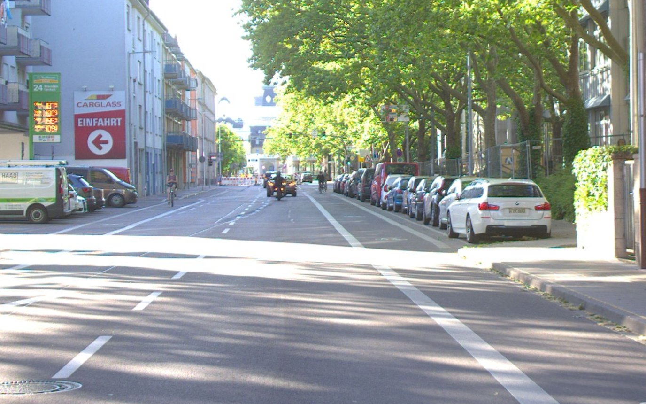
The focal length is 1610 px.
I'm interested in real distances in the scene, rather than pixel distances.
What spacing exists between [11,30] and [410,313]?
58897 mm

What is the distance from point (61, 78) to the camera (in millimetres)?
78180

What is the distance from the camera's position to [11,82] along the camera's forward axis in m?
73.0

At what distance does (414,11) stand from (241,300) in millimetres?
34229

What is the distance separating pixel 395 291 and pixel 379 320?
404 cm

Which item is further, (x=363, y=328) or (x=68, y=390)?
(x=363, y=328)

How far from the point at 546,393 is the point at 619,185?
50.5 feet

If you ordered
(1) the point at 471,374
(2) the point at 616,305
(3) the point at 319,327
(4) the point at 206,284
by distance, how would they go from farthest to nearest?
(4) the point at 206,284
(2) the point at 616,305
(3) the point at 319,327
(1) the point at 471,374

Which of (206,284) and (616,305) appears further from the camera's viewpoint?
(206,284)

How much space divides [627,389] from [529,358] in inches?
72.3

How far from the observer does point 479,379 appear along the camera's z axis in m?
11.5

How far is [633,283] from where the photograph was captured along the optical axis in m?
19.3

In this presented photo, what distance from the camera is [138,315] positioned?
53.6ft

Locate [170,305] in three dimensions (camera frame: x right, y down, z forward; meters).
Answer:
(-1.68, 1.13, 17.71)

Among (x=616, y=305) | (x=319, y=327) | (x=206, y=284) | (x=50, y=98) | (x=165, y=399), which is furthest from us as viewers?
(x=50, y=98)

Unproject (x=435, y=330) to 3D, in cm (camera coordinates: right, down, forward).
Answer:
(105, 119, 1497)

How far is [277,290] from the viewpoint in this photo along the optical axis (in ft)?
65.7

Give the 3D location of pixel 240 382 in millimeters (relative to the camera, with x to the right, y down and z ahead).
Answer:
(-580, 1260, 11325)

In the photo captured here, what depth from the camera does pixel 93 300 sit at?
18.3 meters

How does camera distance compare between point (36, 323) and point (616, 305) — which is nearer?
point (36, 323)

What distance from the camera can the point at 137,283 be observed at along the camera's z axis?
20.9 m

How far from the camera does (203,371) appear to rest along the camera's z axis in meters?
12.1

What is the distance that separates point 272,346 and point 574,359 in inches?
101
